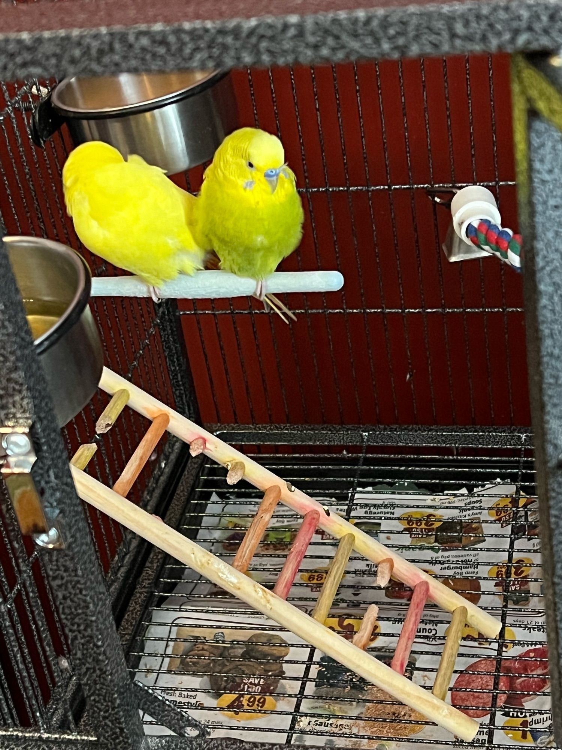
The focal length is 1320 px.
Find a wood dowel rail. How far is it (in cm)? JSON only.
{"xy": [271, 606], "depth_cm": 89.4}
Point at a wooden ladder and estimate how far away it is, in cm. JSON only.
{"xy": [292, 560], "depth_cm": 94.1}
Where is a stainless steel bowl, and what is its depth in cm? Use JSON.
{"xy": [145, 114], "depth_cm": 92.4}
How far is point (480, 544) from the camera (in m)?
1.106
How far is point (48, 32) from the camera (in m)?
0.494
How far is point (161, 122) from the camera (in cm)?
93.0
